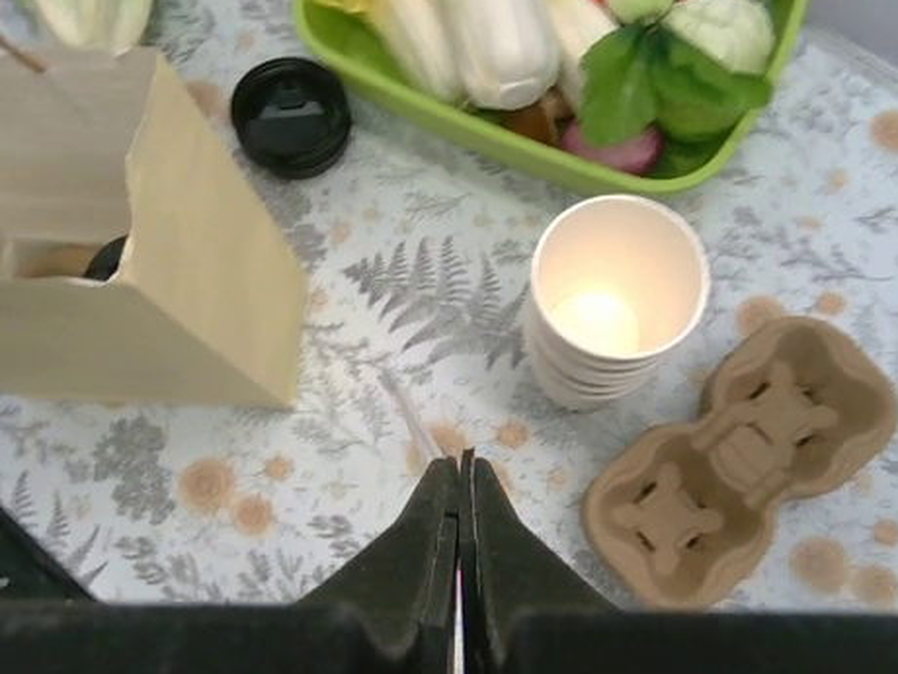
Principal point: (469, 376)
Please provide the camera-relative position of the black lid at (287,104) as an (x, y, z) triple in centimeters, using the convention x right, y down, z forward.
(-14.5, -21.6, 61.0)
